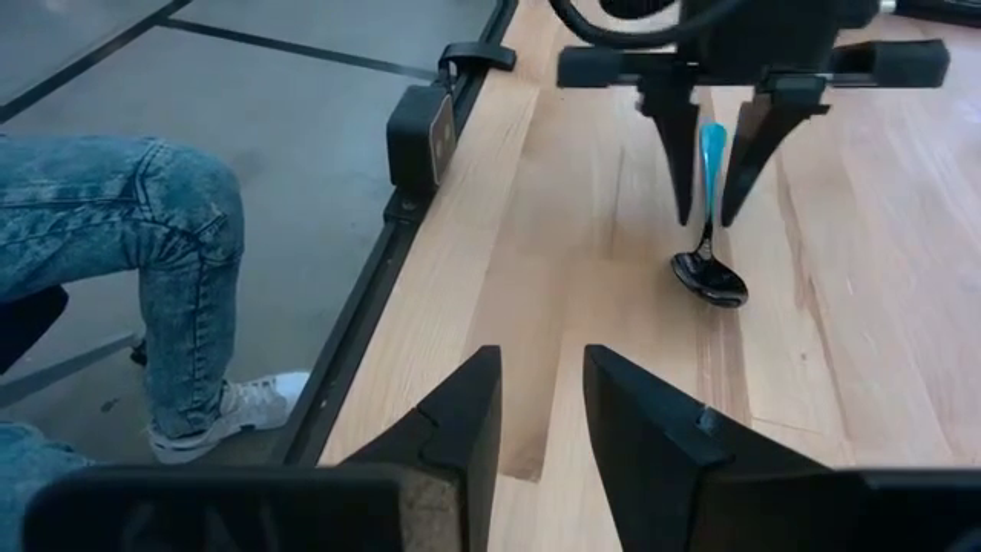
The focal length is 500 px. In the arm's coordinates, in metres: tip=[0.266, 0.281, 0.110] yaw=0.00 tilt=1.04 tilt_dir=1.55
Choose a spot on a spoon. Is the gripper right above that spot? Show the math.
Spoon: pixel (707, 276)
Spot straight below the gripper: (510, 505)
Gap right in the picture ≈ 0.108 m
Gap up in the picture ≈ 0.114 m
Picture right, in the arm's axes = (cos(yaw), sin(yaw)) = (cos(0.00), sin(0.00)) = (1.000, 0.000)
Picture up, in the arm's axes = (-sin(yaw), cos(yaw)) = (0.000, 1.000)
Move = gap right * picture right + gap up * picture up = 0.108 * (1.000, 0.000) + 0.114 * (0.000, 1.000) = (0.108, 0.114) m
Goal = tip + move = (0.266, 0.281) + (0.108, 0.114) = (0.374, 0.395) m
Length of the move = sqrt(0.108^2 + 0.114^2) = 0.157 m
Lined up (within 0.02 m)? 0.157 >= 0.02, so no
